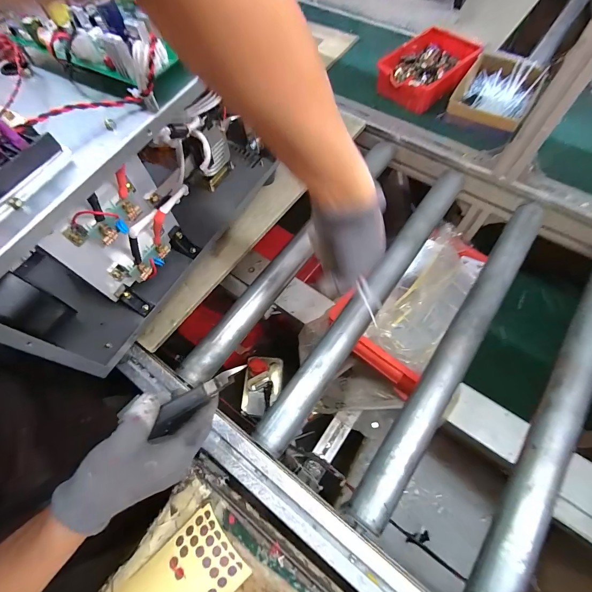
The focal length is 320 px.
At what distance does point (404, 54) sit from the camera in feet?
2.206

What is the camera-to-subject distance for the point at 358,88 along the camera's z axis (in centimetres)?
71.7

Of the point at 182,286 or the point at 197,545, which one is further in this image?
the point at 182,286

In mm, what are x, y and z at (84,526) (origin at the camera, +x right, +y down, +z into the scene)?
(-171, 186, 255)

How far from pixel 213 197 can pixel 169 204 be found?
0.177 meters

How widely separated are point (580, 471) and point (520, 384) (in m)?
0.686

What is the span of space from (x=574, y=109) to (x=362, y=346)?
2.408ft

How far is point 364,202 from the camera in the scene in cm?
27.4

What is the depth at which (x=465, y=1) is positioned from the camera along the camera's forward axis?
2.804 feet

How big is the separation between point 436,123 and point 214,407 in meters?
0.694

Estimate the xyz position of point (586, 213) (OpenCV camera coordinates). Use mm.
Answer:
(493, -140, 537)

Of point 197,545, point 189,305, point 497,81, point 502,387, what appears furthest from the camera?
point 502,387

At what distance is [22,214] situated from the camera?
27.0 cm

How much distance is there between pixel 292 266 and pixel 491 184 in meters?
0.406

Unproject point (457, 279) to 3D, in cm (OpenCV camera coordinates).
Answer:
(36.5, -3.7, 71.2)

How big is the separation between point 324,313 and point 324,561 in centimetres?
45.0

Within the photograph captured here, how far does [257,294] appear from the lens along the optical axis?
0.510 m

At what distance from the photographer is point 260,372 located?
91.8 centimetres

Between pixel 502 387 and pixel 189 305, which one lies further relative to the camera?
pixel 502 387

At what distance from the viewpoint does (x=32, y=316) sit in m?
0.340

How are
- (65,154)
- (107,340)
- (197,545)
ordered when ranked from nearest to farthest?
(65,154)
(197,545)
(107,340)

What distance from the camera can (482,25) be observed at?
0.828 m

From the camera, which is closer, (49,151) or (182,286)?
(49,151)
